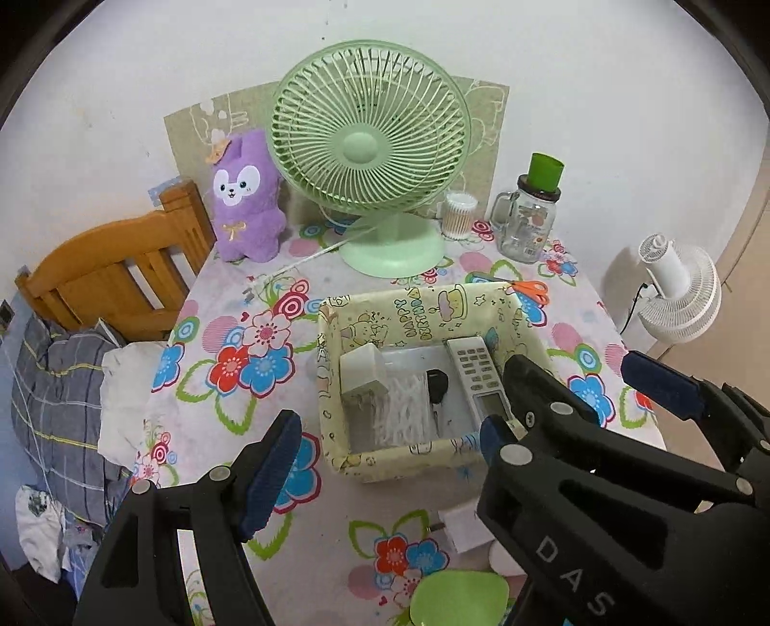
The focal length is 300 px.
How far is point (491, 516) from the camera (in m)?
0.060
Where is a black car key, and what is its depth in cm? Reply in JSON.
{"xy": [437, 390], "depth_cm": 31.1}
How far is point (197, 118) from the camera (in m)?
0.317
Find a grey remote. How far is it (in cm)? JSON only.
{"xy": [479, 376], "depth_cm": 30.1}
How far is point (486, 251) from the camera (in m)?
0.477
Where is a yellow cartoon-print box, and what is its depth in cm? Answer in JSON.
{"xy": [404, 458], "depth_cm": 18.5}
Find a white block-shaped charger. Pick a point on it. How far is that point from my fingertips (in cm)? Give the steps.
Where the fingertips would meet: pixel (388, 414), depth ≈ 13.1 cm
White block-shaped charger: pixel (361, 369), depth ≈ 27.1 cm
Forward = object depth - fingertip depth = 27.1 - 13.1 = 14.0 cm
Right of the fingertips ≈ -2.5 cm
Down from the fingertips ≈ -0.5 cm
Total distance = √(forward² + right² + down²) = √(14.0² + (-2.5)² + (-0.5)²) = 14.2 cm
